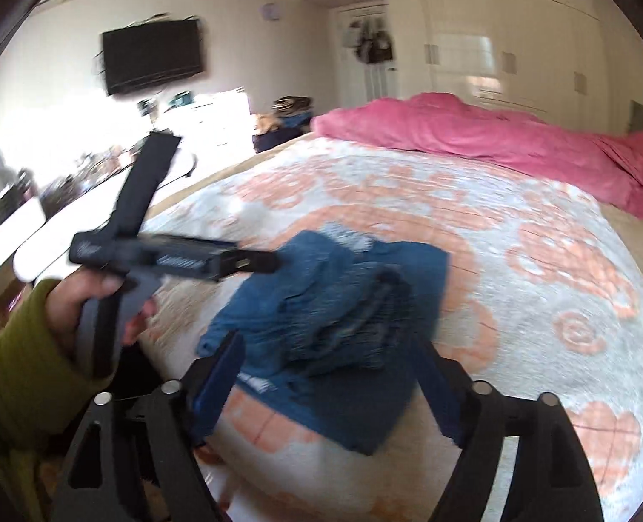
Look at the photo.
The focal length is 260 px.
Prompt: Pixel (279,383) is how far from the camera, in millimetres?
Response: 195 millimetres from the camera.

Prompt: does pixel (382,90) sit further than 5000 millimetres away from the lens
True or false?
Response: false

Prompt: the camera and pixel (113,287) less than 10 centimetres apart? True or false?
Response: false

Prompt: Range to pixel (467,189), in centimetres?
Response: The depth is 48.5 centimetres.

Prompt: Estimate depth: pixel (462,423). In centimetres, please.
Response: About 5.9 centimetres.

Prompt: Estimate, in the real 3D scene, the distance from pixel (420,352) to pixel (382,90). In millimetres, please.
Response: Roughly 3586 millimetres.

